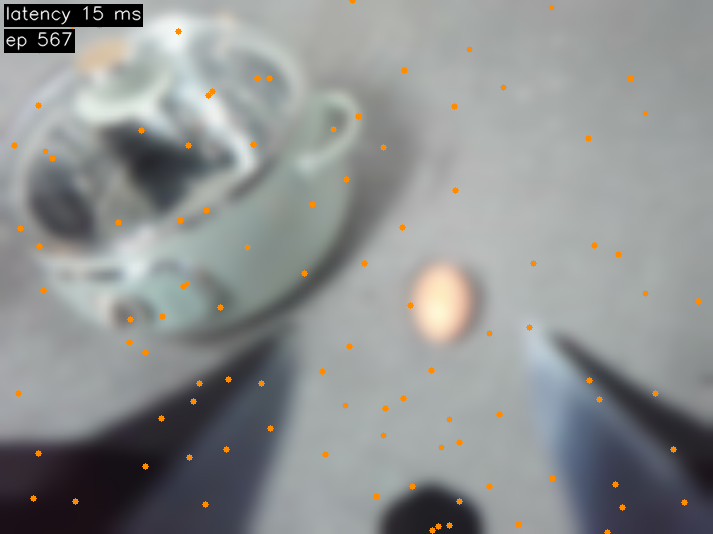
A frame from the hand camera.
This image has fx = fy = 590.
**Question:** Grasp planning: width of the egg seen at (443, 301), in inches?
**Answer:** 1.7

